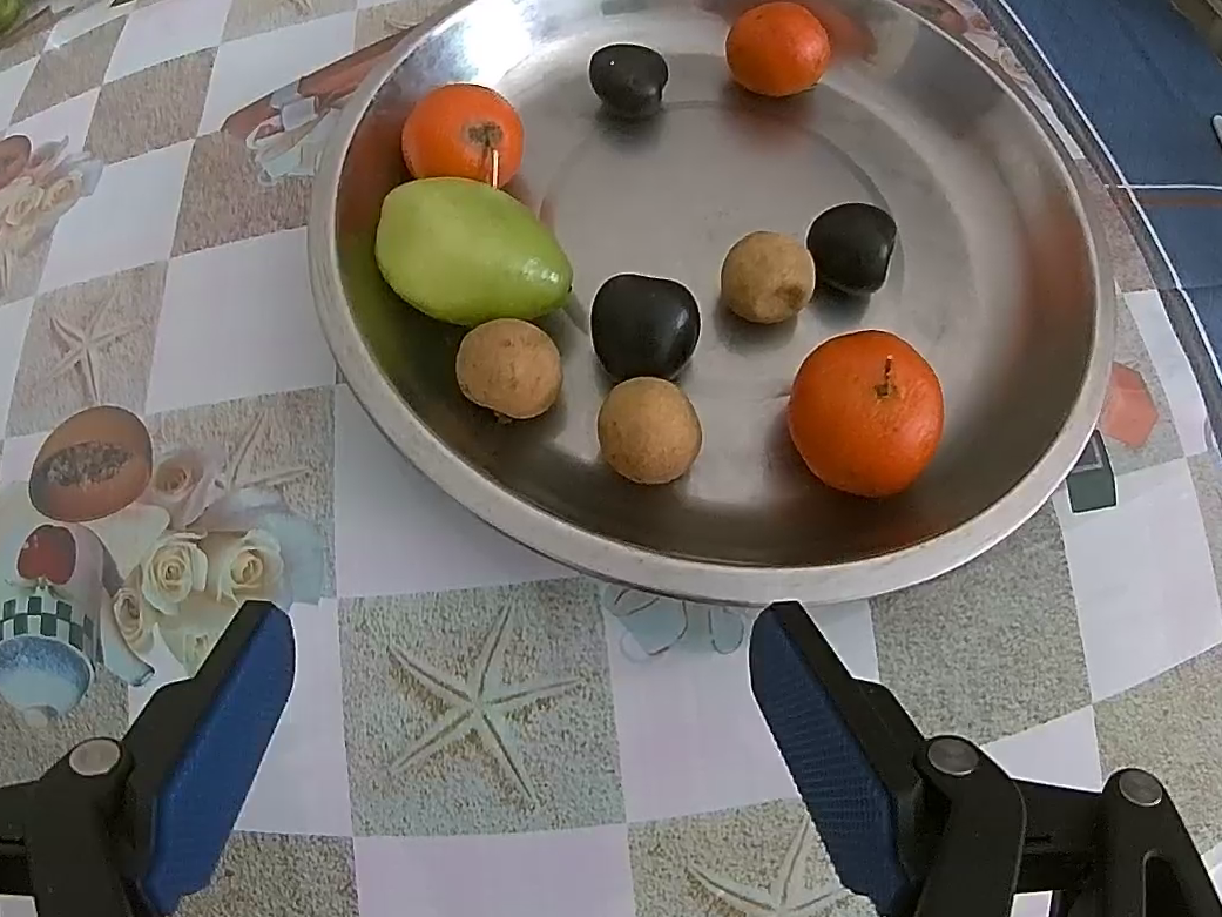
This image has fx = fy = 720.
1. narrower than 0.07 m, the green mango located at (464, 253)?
yes
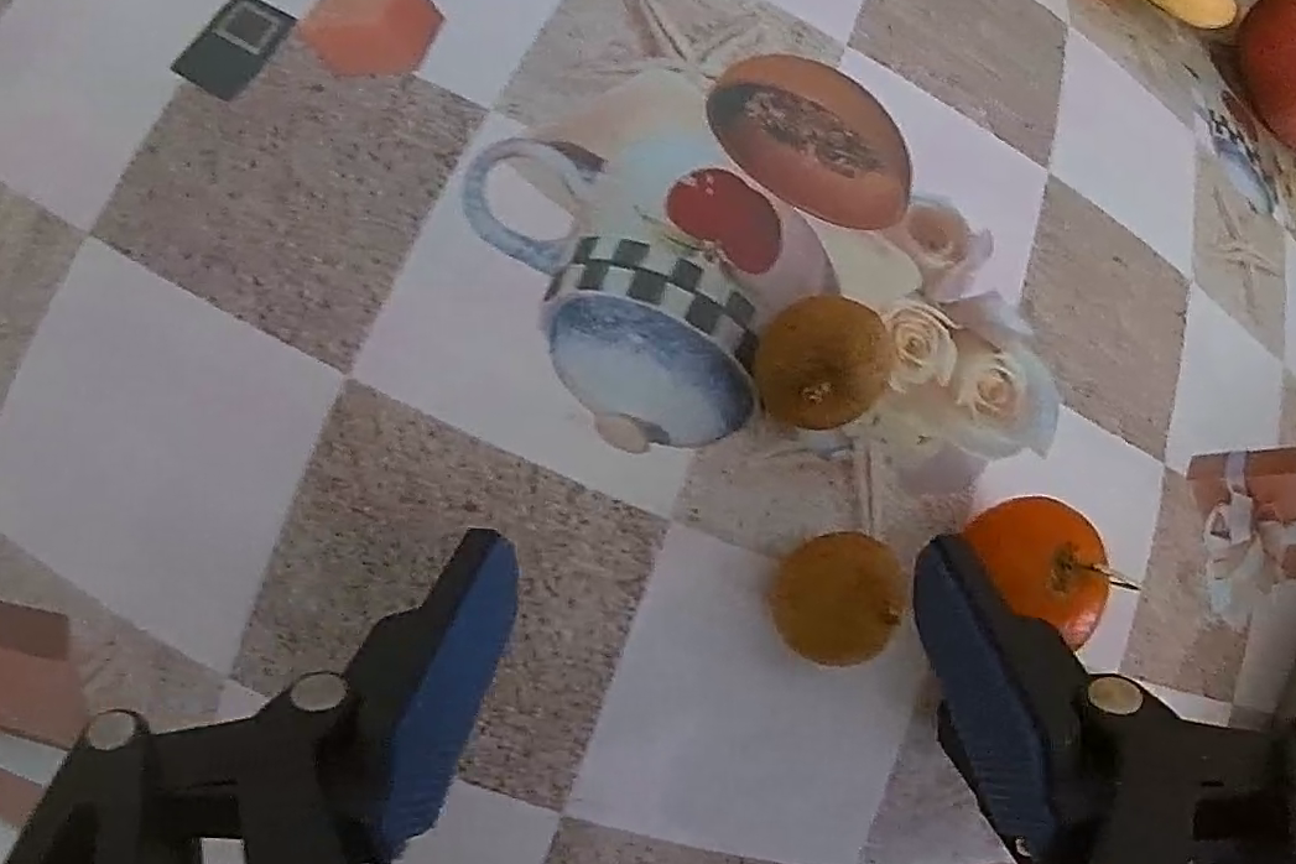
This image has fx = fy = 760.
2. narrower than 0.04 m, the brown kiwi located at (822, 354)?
yes
